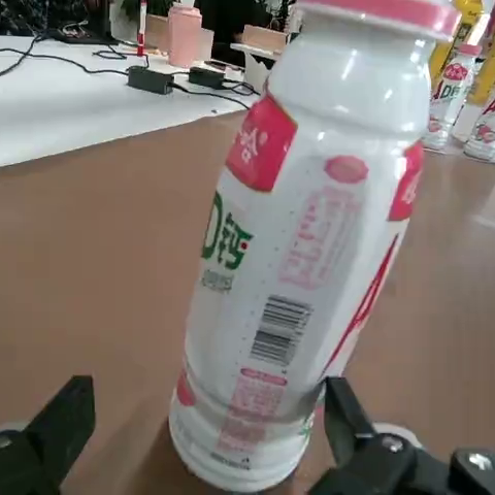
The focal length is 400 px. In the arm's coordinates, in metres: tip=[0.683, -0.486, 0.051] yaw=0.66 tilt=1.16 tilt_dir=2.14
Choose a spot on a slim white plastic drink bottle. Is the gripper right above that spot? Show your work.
Slim white plastic drink bottle: at (311, 208)
Going straight down, the gripper lands at: (211, 383)
Gap right in the picture ≈ 0.014 m
Gap up in the picture ≈ -0.010 m (as if seen from straight overhead; perspective puts the point's pixel above the landing spot)
Picture right, in the arm's axes = (cos(yaw), sin(yaw)) = (cos(0.66), sin(0.66)) = (0.790, 0.613)
Picture up, in the arm's axes = (-sin(yaw), cos(yaw)) = (-0.613, 0.790)
Move = gap right × picture right + gap up × picture up = 0.014 × (0.790, 0.613) + (-0.010) × (-0.613, 0.790) = (0.017, 0.001) m
New position = tip + move = (0.683, -0.486) + (0.017, 0.001) = (0.700, -0.485) m
Length of the move = √(0.017² + 0.001²) = 0.017 m
Lined up (within 0.02 m)? 0.017 < 0.02, so yes
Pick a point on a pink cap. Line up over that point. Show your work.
Pink cap: at (438, 18)
Going straight down, the gripper lands at: (211, 383)
Gap right in the picture ≈ 0.031 m
Gap up in the picture ≈ 0.000 m
Picture right, in the arm's axes = (cos(yaw), sin(yaw)) = (cos(0.66), sin(0.66)) = (0.790, 0.613)
Picture up, in the arm's axes = (-sin(yaw), cos(yaw)) = (-0.613, 0.790)
Move = gap right × picture right + gap up × picture up = 0.031 × (0.790, 0.613) + 0.000 × (-0.613, 0.790) = (0.024, 0.019) m
New position = tip + move = (0.683, -0.486) + (0.024, 0.019) = (0.707, -0.467) m
Length of the move = √(0.024² + 0.019²) = 0.031 m
Lined up before moving (within 0.02 m)? 0.031 ≥ 0.02, so no
